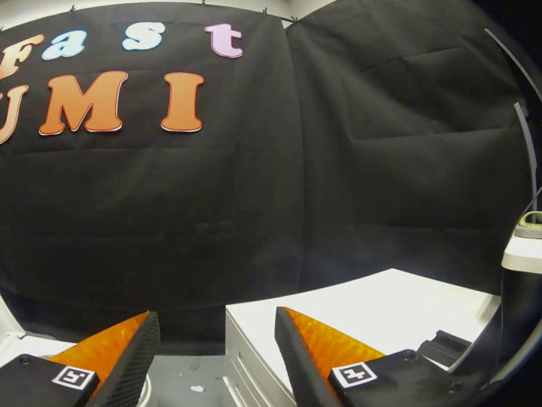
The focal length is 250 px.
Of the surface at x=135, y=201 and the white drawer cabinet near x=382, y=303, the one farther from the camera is the surface at x=135, y=201.
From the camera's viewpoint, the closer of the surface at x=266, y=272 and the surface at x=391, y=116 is the surface at x=391, y=116.
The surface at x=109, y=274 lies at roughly eighty-nine centimetres from the camera.
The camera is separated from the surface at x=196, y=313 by one hundred six centimetres.
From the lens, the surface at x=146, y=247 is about ninety-five centimetres away.
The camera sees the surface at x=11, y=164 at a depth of sixty-seven centimetres.
